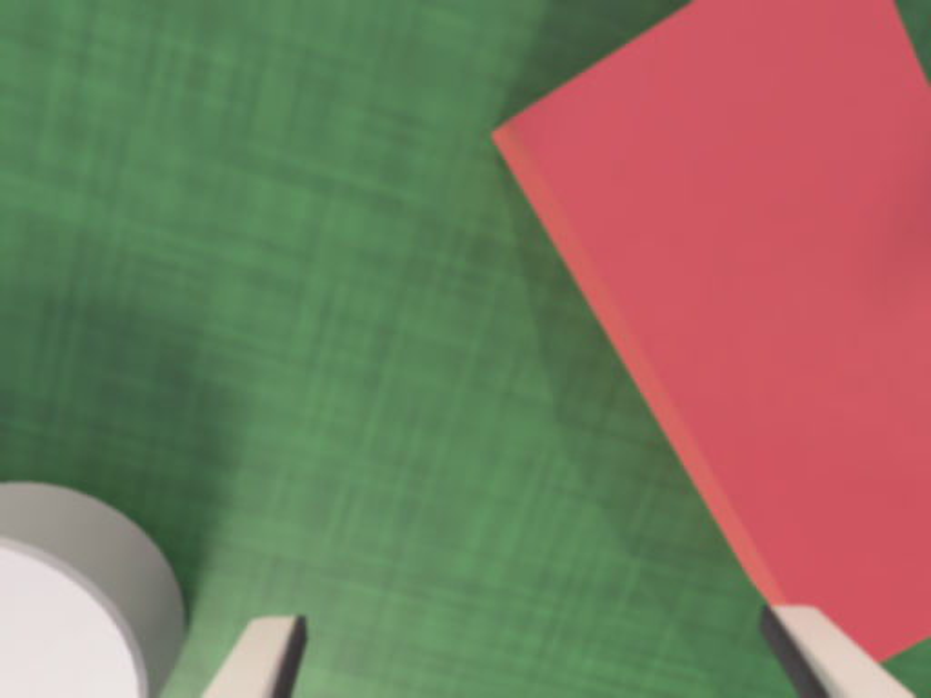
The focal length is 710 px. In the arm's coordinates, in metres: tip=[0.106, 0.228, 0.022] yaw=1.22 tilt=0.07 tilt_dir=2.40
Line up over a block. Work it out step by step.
Block: at (766, 280)
Going straight down, the gripper lands at: (498, 462)
Offset right in the picture ≈ 0.037 m
Offset up in the picture ≈ 0.043 m
Picture right, in the arm's axes = (cos(yaw), sin(yaw)) = (cos(1.22), sin(1.22)) = (0.344, 0.939)
Picture up, in the arm's axes = (-sin(yaw), cos(yaw)) = (-0.939, 0.344)
Move = offset right × picture right + offset up × picture up = 0.037 × (0.344, 0.939) + 0.043 × (-0.939, 0.344) = (-0.028, 0.050) m
Target = tip + move = (0.106, 0.228) + (-0.028, 0.050) = (0.078, 0.278) m
Distance to move = √((-0.028)² + 0.050²) = 0.057 m
Lined up before the move (within 0.02 m)? 0.057 ≥ 0.02, so no
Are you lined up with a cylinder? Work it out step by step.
Cylinder: at (82, 600)
Going straight down, the gripper lands at: (498, 462)
Offset right in the picture ≈ -0.077 m
Offset up in the picture ≈ -0.014 m
Picture right, in the arm's axes = (cos(yaw), sin(yaw)) = (cos(1.22), sin(1.22)) = (0.344, 0.939)
Picture up, in the arm's axes = (-sin(yaw), cos(yaw)) = (-0.939, 0.344)
Move = offset right × picture right + offset up × picture up = -0.077 × (0.344, 0.939) + (-0.014) × (-0.939, 0.344) = (-0.013, -0.077) m
Target = tip + move = (0.106, 0.228) + (-0.013, -0.077) = (0.093, 0.151) m
Distance to move = √((-0.013)² + (-0.077)²) = 0.078 m
Lined up (within 0.02 m)? 0.078 ≥ 0.02, so no
